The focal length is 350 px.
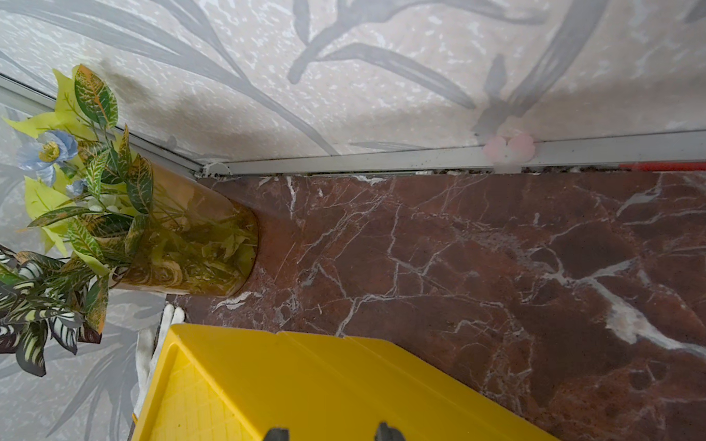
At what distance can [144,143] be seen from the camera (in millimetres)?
633

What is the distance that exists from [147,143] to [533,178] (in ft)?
2.089

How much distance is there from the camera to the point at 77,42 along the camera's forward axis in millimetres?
365

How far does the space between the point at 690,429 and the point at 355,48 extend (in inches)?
12.67

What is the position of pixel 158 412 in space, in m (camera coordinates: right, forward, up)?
(-0.098, 0.164, -0.091)

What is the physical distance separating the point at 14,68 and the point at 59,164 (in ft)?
0.624

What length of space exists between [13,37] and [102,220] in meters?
0.227

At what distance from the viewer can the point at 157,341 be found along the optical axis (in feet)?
2.026

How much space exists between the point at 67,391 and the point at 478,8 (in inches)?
31.89

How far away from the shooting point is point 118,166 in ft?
1.275

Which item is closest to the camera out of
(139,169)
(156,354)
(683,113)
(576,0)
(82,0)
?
(576,0)

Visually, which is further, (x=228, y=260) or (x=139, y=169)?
(x=228, y=260)

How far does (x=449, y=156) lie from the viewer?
14.84 inches

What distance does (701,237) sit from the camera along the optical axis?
240 millimetres

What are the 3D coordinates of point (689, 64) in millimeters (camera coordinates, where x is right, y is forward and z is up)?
(198, 227, 85)

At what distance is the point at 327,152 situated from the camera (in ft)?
1.616

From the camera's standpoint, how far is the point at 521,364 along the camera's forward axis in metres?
0.276

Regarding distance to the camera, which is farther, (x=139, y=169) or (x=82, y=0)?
(x=139, y=169)

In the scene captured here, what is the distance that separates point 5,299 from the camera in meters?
0.315

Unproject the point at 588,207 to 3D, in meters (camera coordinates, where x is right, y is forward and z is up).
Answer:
(0.178, 0.280, 0.008)

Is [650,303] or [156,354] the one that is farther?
[156,354]

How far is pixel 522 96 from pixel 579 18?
0.245 ft

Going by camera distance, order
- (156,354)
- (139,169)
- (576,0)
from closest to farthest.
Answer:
1. (576,0)
2. (139,169)
3. (156,354)
